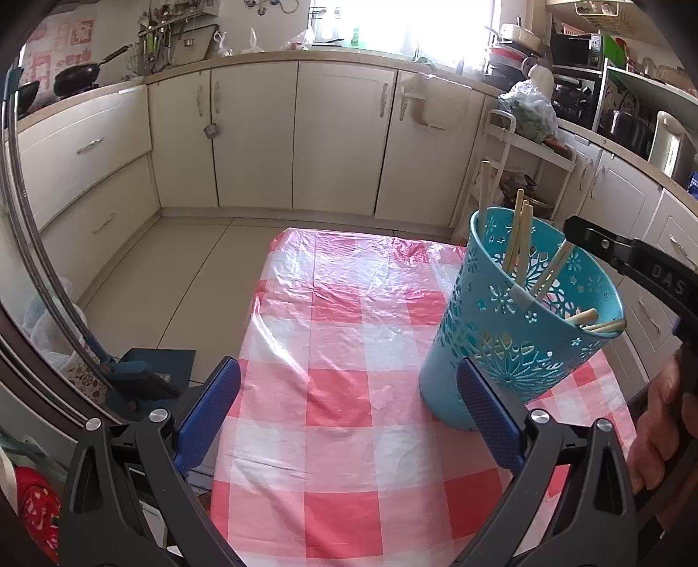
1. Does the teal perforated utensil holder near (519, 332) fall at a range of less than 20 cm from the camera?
yes
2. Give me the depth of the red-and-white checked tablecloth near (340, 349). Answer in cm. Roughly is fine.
25 cm
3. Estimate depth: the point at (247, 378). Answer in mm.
213 mm
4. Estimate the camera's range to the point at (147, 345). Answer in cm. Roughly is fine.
65 cm
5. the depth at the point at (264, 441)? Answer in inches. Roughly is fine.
7 in
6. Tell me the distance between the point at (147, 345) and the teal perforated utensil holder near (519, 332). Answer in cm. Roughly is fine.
91 cm
